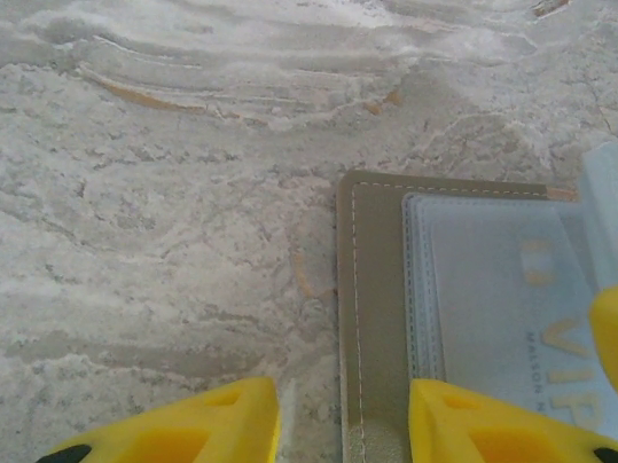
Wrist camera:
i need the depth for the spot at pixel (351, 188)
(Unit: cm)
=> Estimated at 11.2cm.
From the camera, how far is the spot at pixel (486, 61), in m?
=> 0.133m.
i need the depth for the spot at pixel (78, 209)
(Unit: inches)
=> Estimated at 3.8in.
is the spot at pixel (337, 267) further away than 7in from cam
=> no
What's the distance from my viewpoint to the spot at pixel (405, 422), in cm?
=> It's roughly 9.8cm from the lens.
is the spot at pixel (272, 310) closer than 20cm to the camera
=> yes
